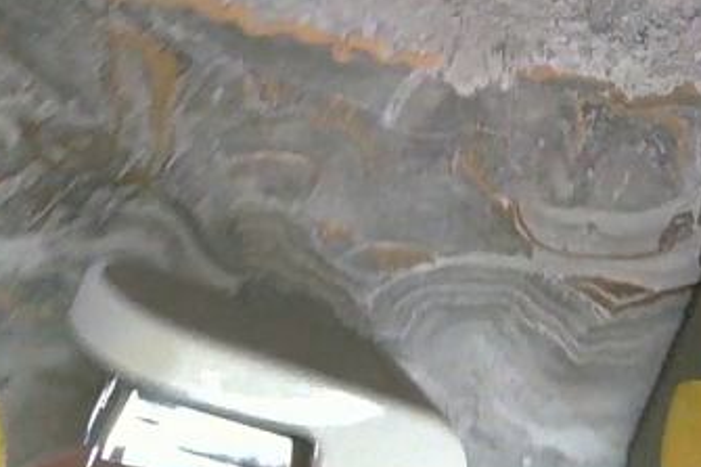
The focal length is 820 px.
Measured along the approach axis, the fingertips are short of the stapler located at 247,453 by 0.8 inches.
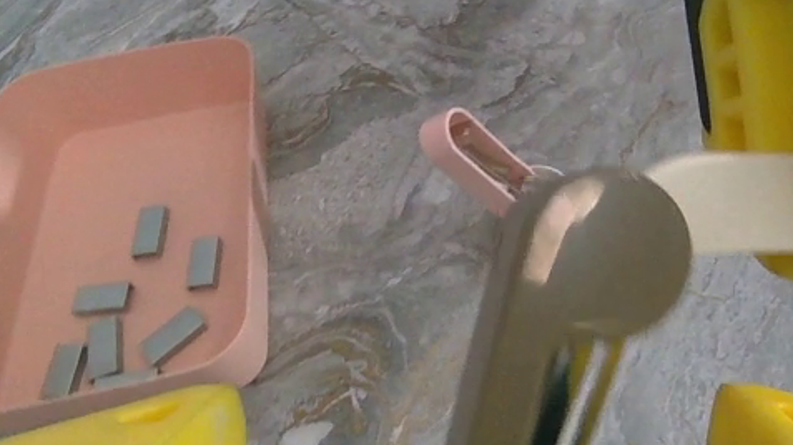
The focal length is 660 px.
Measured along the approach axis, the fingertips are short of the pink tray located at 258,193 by 7.6 inches.
